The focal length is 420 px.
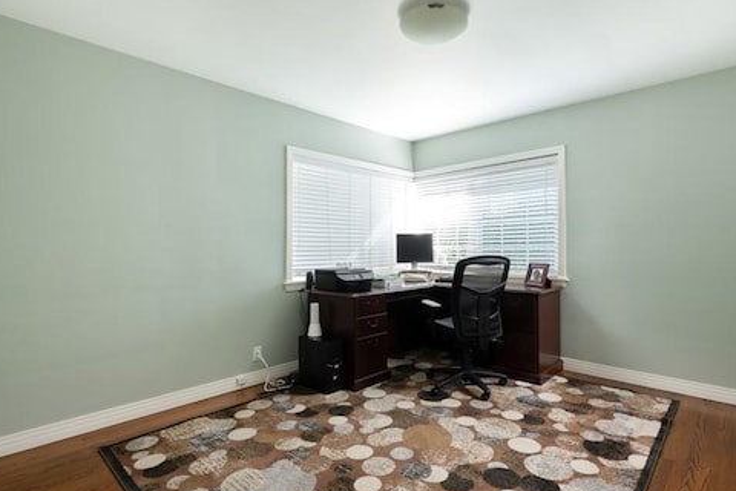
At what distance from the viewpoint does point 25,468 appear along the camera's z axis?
2313 mm

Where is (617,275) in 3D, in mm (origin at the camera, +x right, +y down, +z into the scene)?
(2119, 253, 3428)

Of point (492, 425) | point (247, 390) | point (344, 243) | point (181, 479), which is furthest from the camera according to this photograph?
point (344, 243)

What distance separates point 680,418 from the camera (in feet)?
8.65

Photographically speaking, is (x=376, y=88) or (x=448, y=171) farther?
(x=448, y=171)

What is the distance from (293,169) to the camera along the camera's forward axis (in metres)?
3.87

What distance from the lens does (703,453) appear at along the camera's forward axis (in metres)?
2.19

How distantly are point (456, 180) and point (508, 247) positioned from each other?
3.24ft

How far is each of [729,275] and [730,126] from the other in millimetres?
1073

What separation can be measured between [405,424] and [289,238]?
6.17 ft

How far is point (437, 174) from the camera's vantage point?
188 inches

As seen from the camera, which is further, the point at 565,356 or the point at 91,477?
the point at 565,356

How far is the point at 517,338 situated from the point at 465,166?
1930 millimetres

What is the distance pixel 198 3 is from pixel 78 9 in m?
0.68

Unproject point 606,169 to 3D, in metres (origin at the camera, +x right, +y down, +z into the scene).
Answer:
(2.06, -0.65, 3.49)

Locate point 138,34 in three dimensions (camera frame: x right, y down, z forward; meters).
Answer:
(-1.38, -1.28, 2.66)

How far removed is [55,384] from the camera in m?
2.63

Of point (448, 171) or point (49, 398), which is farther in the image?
point (448, 171)

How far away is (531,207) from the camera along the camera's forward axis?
13.1 ft

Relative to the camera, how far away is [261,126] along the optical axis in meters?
3.64

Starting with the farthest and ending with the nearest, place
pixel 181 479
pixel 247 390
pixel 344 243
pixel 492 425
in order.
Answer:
1. pixel 344 243
2. pixel 247 390
3. pixel 492 425
4. pixel 181 479

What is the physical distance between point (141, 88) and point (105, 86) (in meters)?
0.22

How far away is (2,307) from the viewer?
2.48 metres
